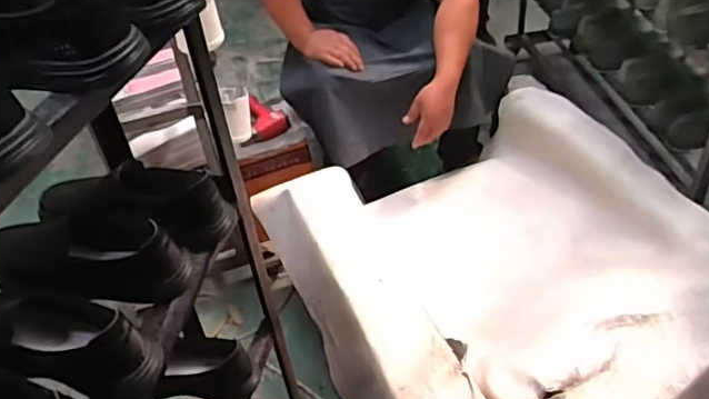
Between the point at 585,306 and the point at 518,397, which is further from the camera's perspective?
the point at 585,306

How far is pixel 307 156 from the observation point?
5.251 feet

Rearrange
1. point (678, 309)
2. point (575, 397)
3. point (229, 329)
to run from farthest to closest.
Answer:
point (229, 329) > point (678, 309) > point (575, 397)

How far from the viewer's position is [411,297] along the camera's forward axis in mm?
1183

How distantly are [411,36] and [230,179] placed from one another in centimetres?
84.2

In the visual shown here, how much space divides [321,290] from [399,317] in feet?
0.823

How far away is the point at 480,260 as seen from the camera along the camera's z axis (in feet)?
4.352

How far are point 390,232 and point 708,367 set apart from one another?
2.146 feet

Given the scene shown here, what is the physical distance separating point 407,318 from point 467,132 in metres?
0.794

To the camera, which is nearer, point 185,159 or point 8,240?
point 8,240

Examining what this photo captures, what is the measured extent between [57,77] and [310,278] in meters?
0.887

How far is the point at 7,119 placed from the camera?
46.5 centimetres

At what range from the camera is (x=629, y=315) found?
1.077m

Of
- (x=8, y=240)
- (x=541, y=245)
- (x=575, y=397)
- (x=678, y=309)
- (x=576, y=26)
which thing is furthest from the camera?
(x=576, y=26)

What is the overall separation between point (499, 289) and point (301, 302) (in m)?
0.488

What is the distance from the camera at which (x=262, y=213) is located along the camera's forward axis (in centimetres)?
147.5

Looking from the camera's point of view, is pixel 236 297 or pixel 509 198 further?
pixel 236 297

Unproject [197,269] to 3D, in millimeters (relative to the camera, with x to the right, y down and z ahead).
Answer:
(-198, 88, 781)

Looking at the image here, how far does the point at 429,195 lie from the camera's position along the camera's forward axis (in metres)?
1.588

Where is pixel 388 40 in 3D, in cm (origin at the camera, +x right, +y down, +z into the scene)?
(8.6, -40.4, 159.7)

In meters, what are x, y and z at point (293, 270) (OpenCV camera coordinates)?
(-0.141, 0.166, 1.450)

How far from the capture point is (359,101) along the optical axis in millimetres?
1537

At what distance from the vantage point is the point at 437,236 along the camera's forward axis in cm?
138.9
